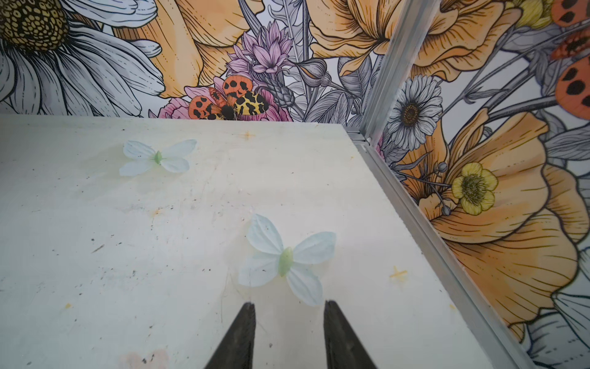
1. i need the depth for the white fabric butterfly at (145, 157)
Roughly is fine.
Around 30 cm
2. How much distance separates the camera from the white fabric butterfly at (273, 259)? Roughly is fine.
Around 22 cm
